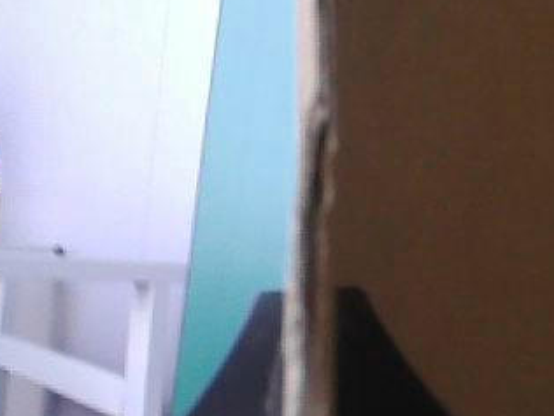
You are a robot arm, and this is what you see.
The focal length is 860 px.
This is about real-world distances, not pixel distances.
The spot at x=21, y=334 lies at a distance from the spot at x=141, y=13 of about ninety-nine centimetres.
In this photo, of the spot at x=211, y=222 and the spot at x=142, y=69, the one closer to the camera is the spot at x=211, y=222.
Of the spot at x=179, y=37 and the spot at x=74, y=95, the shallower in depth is the spot at x=179, y=37.
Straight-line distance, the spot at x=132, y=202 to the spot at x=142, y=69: thirty-two centimetres.
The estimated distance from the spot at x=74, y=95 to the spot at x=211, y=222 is one hundred ninety centimetres.
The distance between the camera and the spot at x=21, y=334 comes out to two hundred forty-nine centimetres.
